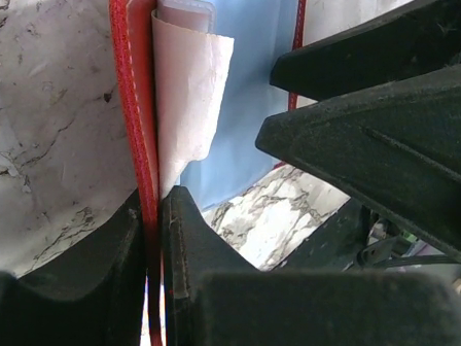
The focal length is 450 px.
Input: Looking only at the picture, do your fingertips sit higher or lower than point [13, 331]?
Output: higher
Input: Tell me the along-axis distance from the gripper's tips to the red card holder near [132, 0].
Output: 19 mm
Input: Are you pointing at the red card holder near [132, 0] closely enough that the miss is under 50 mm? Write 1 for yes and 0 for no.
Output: 0
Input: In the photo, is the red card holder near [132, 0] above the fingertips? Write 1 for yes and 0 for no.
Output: 1
